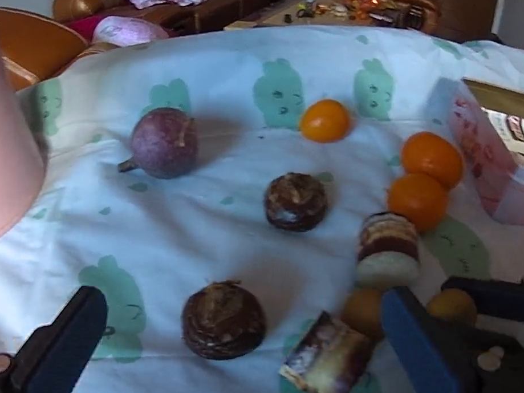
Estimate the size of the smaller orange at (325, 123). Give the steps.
Real size ≈ 3.4 cm
Edges: (325, 99), (325, 142)
Apparent size = 142 - 99 = 43 px
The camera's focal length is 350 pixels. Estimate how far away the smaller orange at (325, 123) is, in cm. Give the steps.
Distance from the camera = focal length * real size / apparent size = 350 * 3.4 / 43 = 27.7 cm
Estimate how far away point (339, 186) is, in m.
0.235
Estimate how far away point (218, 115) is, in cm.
28.8
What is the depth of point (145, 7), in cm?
193.4
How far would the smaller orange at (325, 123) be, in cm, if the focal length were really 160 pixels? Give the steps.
Distance from the camera = focal length * real size / apparent size = 160 * 3.4 / 43 = 12.7 cm
